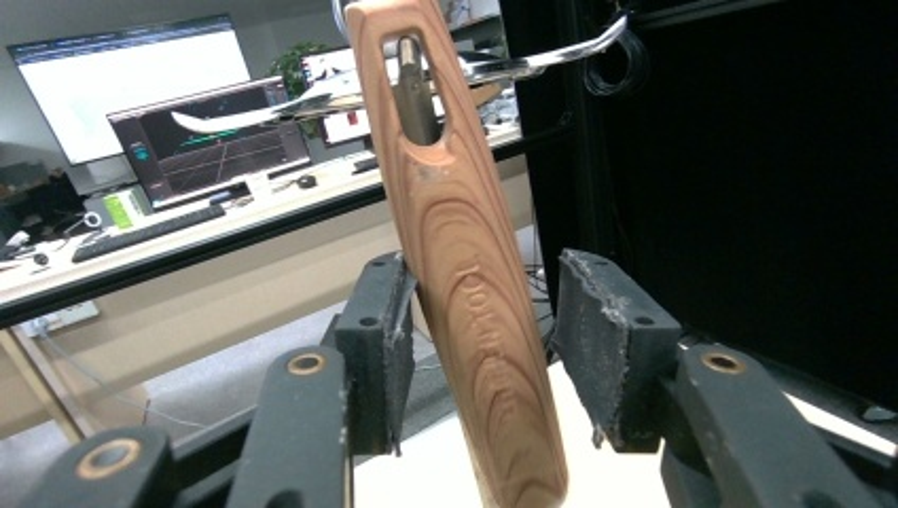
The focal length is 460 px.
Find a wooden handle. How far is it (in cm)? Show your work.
Location: (441, 176)
Edge pixels: (410, 267), (514, 237)
Size in the image = sqrt((514 - 410)^2 + (267 - 237)^2) = 108 px
Real size: about 2.5 cm
Depth = focal length * real size / size in the image = 460 * 2.5 / 108 = 10.6 cm
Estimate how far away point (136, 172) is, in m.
1.514
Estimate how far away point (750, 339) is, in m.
1.269
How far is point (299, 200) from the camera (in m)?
1.359
